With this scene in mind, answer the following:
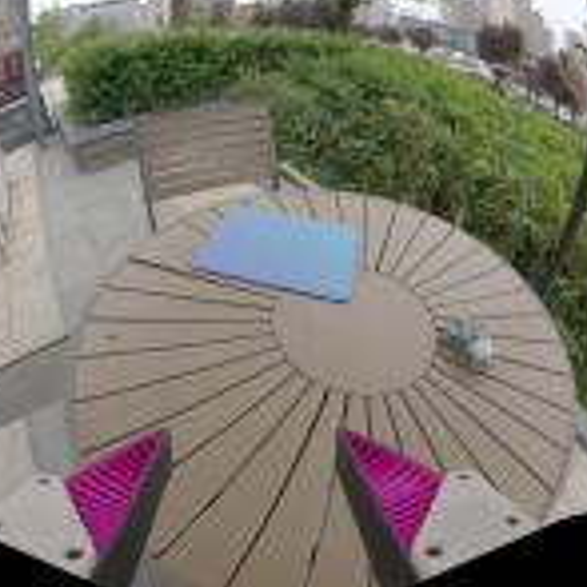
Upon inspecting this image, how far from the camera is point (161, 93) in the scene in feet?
9.21

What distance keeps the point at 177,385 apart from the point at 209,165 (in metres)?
0.91

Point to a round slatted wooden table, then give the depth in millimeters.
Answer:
(249, 377), 422 millimeters

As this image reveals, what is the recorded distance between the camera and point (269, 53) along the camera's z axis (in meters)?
3.18

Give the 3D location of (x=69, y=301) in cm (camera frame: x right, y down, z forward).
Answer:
(-108.8, 3.3, 146.2)

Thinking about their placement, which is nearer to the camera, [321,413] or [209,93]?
[321,413]

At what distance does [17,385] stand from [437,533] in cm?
160.8

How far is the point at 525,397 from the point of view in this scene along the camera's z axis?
1.363 ft

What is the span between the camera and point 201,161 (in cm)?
109.1

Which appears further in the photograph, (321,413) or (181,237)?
(181,237)

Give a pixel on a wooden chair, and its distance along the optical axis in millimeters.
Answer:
(205, 149), 1083 millimeters

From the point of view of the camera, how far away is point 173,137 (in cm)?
101.7

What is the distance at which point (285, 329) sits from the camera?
1.589 ft

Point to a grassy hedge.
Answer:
(409, 105)

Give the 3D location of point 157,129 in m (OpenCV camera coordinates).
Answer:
(-0.426, -0.537, 0.983)

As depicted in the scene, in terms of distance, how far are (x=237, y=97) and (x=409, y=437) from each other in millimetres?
3068

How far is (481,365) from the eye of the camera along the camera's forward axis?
17.39 inches

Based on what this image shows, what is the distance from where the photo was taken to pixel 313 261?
0.59 m

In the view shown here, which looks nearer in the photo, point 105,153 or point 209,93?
point 105,153

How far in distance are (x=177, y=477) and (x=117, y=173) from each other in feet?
9.35

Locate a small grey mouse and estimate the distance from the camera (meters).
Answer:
[469, 345], 0.455 meters
